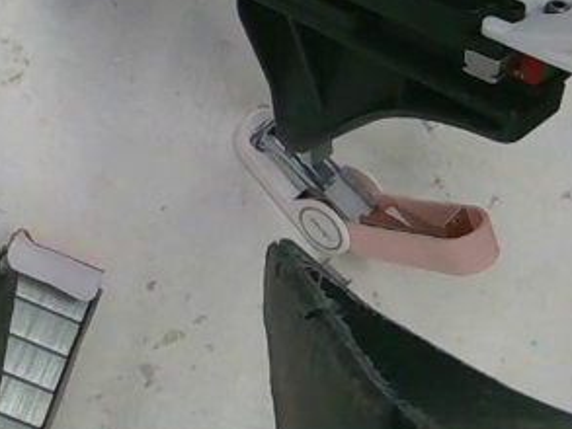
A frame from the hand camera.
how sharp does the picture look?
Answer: a bit soft and grainy
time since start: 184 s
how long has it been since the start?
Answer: it's been 184 seconds since the start.
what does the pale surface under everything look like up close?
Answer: it has scattered dark specks and smudgy stains on it.
Range to the spot at pixel <487, 96>?
Answer: roughly 216 millimetres
how much further is the spot at pixel <516, 231> than the spot at pixel <40, 12> from the cam
Answer: roughly 74 millimetres
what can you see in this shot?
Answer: an open stapler, a box of staples, dark gripper parts
depth of the box at pixel <40, 342>
Answer: roughly 287 millimetres
